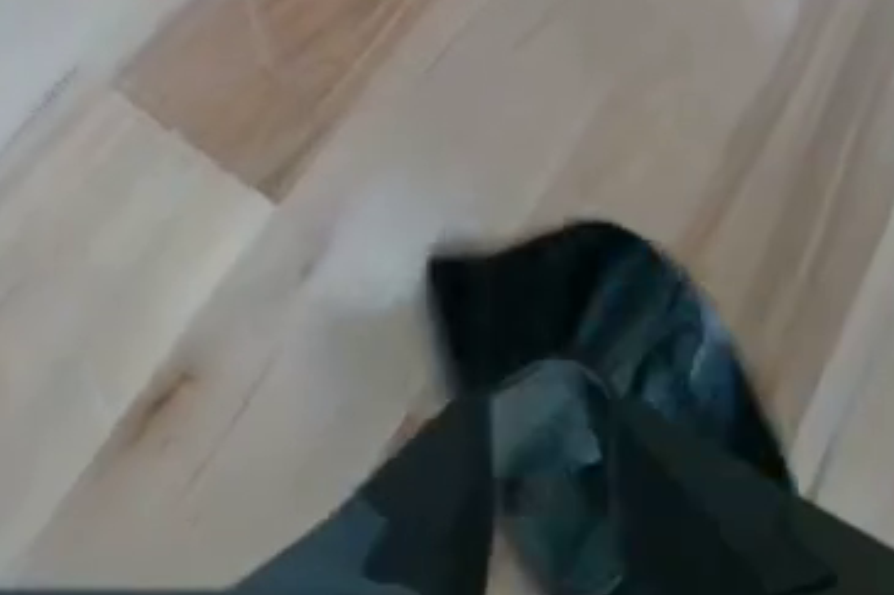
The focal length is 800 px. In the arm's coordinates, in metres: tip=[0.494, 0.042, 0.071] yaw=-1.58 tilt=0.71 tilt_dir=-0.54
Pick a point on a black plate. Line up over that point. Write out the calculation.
Black plate: pixel (596, 375)
Going straight down, the gripper lands at: (444, 453)
Gap right in the image ≈ 0.020 m
Gap up in the image ≈ 0.013 m
Image right, in the arm's axes = (cos(yaw), sin(yaw)) = (cos(-1.58), sin(-1.58)) = (-0.009, -1.000)
Image up, in the arm's axes = (-sin(yaw), cos(yaw)) = (1.000, -0.009)
Move = gap right × image right + gap up × image up = 0.020 × (-0.009, -1.000) + 0.013 × (1.000, -0.009) = (0.013, -0.020) m
New position = tip + move = (0.494, 0.042) + (0.013, -0.020) = (0.507, 0.022) m
Distance to move = √(0.013² + (-0.020)²) = 0.024 m
Lined up before moving (within 0.02 m)? 0.024 ≥ 0.02, so no
